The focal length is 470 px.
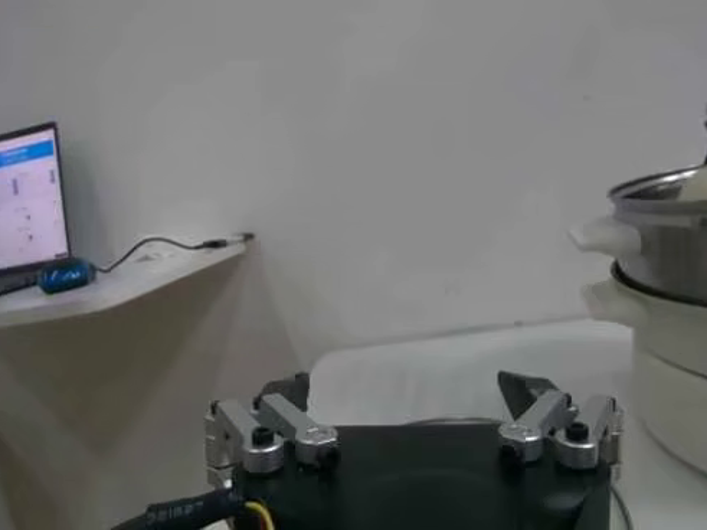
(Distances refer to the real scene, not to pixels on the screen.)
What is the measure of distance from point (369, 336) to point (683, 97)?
0.579 metres

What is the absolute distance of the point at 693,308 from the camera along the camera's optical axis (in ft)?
1.018

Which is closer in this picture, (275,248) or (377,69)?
(377,69)

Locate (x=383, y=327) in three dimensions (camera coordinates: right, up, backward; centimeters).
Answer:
(5.1, -10.4, -78.6)

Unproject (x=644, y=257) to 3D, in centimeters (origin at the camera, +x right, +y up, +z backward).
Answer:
(22.6, 0.6, -35.4)

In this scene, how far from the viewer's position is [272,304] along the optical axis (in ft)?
2.699

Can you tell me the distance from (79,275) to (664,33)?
0.827 metres

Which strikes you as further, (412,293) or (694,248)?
(412,293)

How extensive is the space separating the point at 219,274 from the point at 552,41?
0.636 meters

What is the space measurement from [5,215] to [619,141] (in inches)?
39.83

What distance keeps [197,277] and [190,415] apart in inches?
10.66

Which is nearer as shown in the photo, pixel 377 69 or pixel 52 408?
pixel 377 69

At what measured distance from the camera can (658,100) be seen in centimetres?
63.3

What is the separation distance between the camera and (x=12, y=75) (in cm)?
85.6

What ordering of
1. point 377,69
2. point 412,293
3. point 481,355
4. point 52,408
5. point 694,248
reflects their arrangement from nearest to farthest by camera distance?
point 694,248
point 481,355
point 377,69
point 412,293
point 52,408

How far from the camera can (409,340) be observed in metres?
0.778

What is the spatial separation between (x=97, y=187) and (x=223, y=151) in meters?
0.254

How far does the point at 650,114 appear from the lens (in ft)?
2.096

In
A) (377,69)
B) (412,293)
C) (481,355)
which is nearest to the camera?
(481,355)

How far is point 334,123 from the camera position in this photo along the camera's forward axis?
742 millimetres

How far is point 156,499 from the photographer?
3.161 ft

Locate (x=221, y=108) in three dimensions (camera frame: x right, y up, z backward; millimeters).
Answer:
(-213, 252, -779)

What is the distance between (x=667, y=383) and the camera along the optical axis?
14.03 inches
